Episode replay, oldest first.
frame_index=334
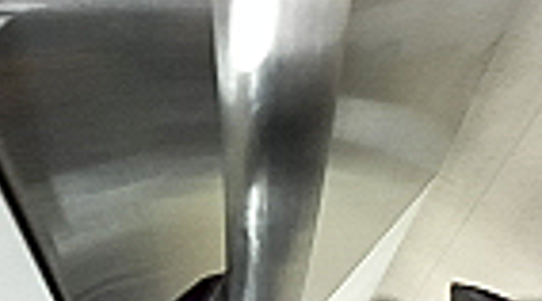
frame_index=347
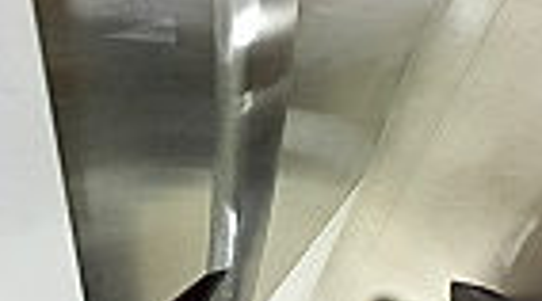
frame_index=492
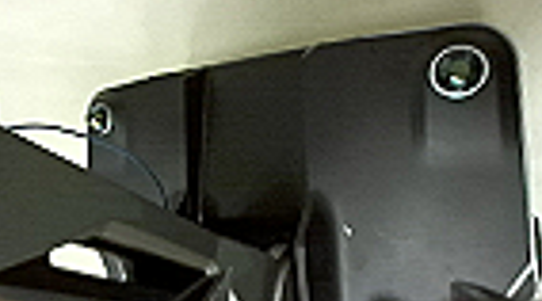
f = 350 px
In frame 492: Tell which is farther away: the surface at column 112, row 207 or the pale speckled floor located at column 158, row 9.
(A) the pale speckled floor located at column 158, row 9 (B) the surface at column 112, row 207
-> A
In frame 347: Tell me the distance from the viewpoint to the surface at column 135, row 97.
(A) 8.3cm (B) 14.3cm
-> B
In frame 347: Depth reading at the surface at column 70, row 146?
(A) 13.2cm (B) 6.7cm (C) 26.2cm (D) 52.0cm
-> A
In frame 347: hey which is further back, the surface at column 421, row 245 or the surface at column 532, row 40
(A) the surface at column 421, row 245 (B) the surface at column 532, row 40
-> A
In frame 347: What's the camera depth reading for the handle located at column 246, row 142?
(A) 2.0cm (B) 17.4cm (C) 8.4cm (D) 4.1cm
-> B
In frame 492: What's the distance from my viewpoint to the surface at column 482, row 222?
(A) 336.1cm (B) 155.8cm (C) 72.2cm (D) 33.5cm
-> D
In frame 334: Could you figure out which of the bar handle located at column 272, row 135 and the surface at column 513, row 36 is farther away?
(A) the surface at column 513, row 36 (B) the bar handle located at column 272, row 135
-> A
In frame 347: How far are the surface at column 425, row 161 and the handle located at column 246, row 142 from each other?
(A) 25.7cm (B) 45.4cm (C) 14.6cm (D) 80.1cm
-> D
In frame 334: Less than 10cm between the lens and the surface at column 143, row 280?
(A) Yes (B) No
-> B
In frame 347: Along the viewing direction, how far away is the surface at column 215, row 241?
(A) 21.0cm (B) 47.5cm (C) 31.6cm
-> A
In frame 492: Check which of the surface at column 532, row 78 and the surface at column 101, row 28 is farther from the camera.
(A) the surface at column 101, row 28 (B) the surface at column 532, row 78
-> A
